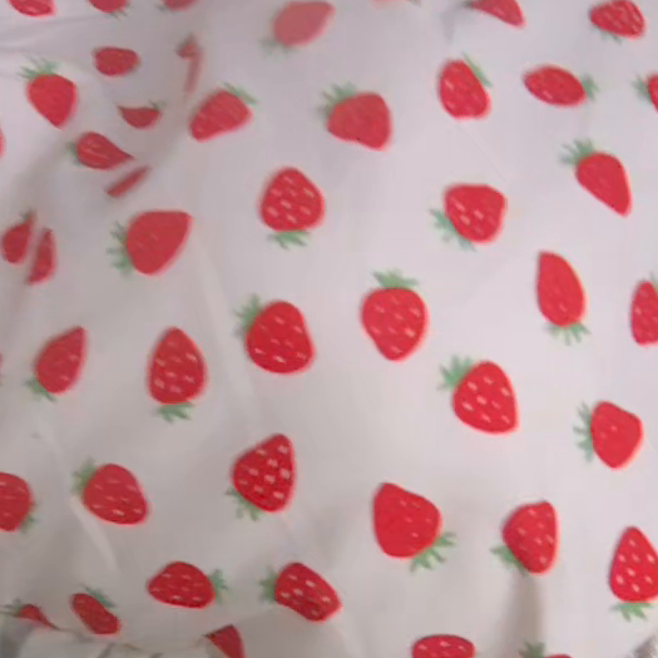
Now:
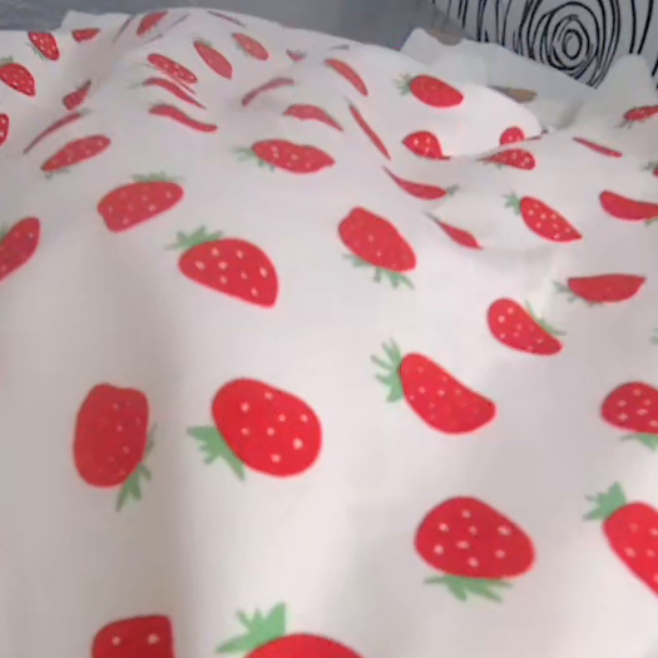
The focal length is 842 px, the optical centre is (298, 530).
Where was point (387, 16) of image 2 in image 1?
out of view
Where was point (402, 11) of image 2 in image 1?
out of view
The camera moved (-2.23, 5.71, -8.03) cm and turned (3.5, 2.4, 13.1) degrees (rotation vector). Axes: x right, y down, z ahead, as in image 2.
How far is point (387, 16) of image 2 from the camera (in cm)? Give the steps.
Match in image 1: out of view, so can't triangulate
Depth ≈ 69.4 cm
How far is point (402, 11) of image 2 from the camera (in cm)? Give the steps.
Match in image 1: out of view, so can't triangulate
Depth ≈ 70.6 cm
